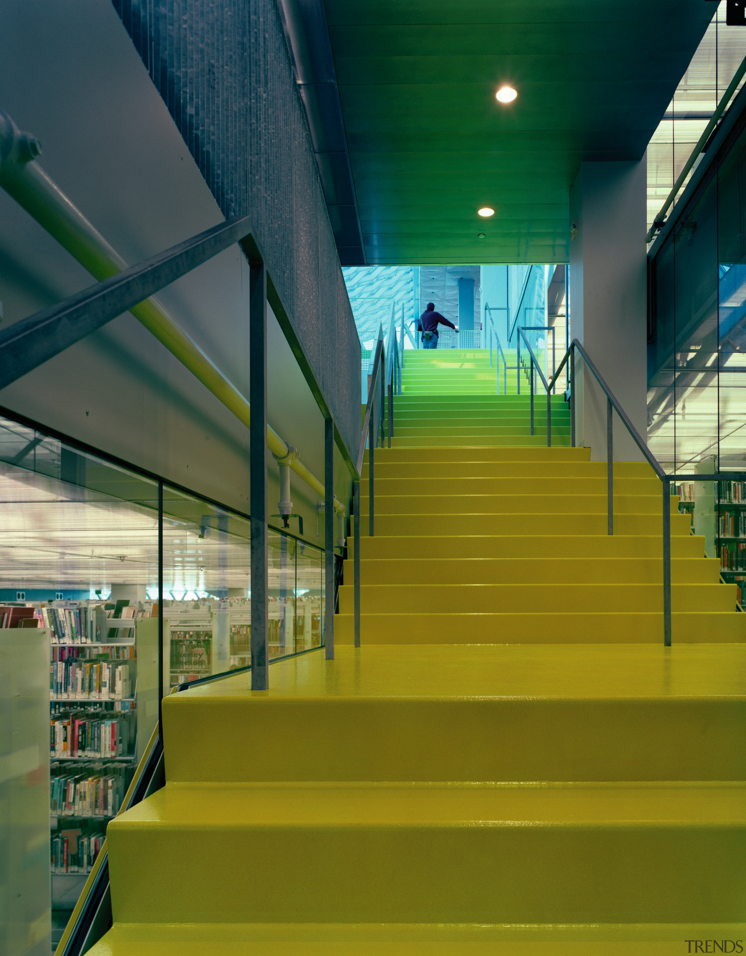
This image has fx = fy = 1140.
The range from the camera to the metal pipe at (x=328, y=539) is 3.76 meters.
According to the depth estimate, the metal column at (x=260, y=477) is 2.87 meters from the camera.
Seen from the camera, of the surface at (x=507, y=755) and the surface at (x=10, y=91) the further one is the surface at (x=507, y=755).
